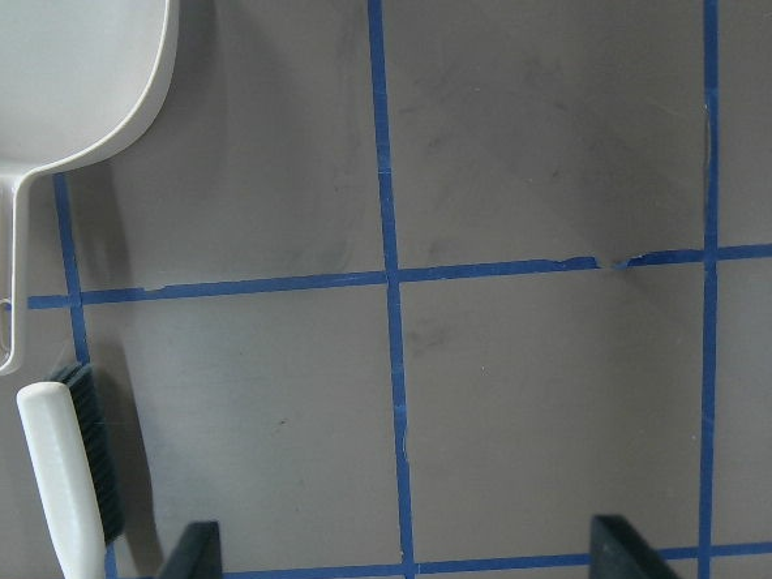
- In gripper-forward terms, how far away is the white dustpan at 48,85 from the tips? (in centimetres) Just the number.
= 30.0
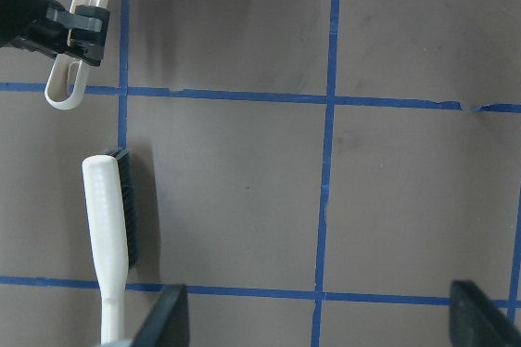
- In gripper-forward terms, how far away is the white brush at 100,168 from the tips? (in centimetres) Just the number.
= 29.7
